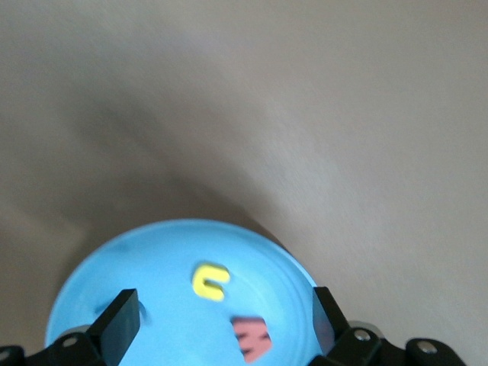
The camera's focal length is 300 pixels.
Query: To reach the plate located at 115,267, which way would the red letter located at 252,337 need to slide across the image, right or left?
Result: left
Query: In image coordinates, is the plate located at 115,267 located right or left of the yellow letter located at 200,281?
Result: left
Query: As seen in the frame, should the red letter located at 252,337 be carried up or down to reach the plate located at 115,267?
Result: up
Query: can you tell me if the yellow letter located at 200,281 is down or up from the red letter located at 252,337 in the picture?
Result: up
